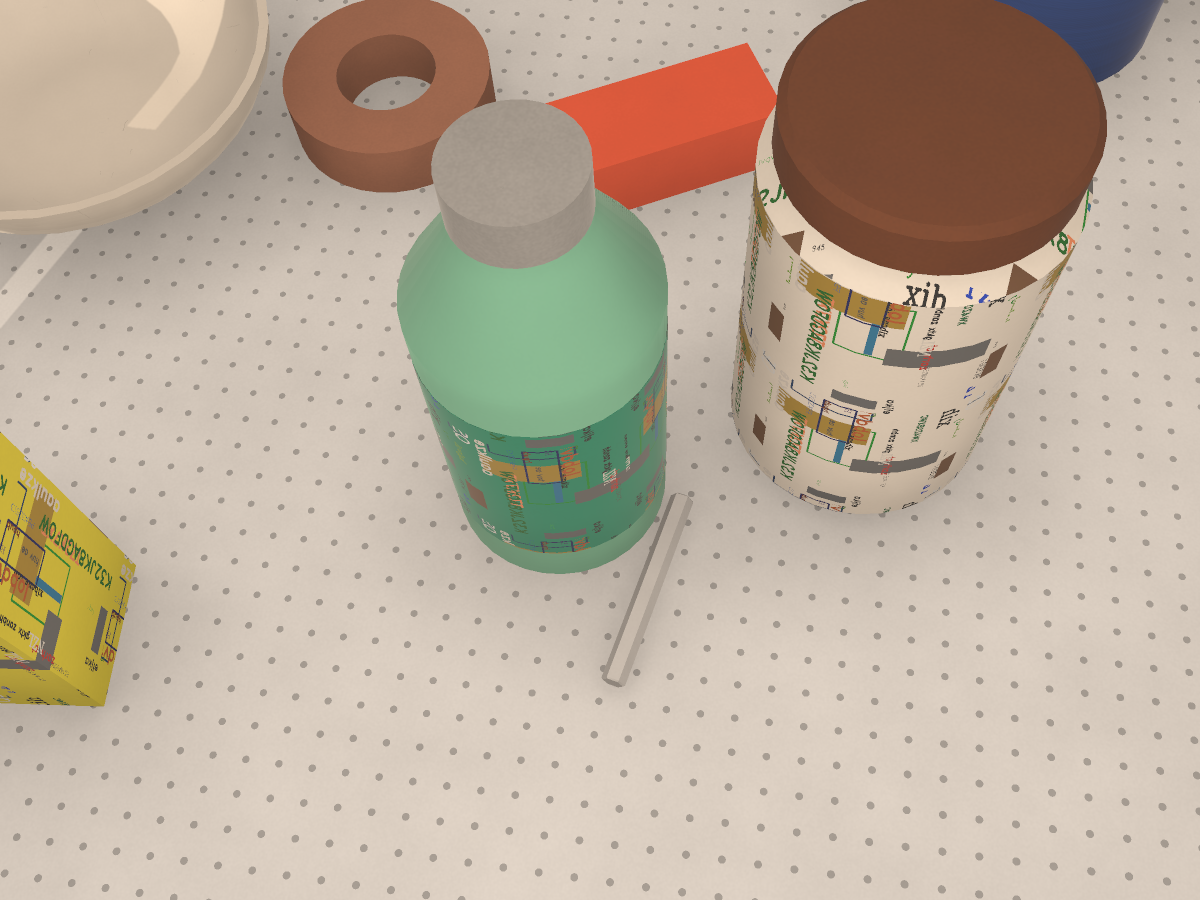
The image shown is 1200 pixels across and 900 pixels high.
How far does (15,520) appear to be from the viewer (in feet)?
0.921

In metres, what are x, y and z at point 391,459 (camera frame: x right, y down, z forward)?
(-0.060, 0.003, 0.357)

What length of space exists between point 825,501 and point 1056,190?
12.1cm

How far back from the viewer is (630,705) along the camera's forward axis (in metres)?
0.322

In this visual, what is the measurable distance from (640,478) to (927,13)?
0.124 meters

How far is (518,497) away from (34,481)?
112 mm

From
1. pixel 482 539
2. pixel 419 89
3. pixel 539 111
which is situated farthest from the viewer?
pixel 419 89

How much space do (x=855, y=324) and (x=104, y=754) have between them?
0.218 meters

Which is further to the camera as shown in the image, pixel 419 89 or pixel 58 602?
pixel 419 89

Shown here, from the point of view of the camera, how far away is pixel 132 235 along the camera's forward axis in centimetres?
39.7

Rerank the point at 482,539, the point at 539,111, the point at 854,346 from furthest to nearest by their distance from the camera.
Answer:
the point at 482,539
the point at 854,346
the point at 539,111

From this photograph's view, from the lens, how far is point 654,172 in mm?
382

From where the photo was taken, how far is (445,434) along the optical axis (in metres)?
0.288

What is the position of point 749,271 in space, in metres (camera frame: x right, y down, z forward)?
(0.035, -0.041, 0.288)

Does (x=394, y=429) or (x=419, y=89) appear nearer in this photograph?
(x=394, y=429)

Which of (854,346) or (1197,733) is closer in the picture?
(854,346)

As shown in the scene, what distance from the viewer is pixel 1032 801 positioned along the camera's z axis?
1.007ft

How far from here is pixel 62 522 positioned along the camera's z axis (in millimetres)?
302

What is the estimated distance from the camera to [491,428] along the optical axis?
0.874 feet

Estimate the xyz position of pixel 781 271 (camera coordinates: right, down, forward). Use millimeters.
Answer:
(39, -38, 265)

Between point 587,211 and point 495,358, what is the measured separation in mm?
36

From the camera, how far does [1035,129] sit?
241mm

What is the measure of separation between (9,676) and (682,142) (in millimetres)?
235
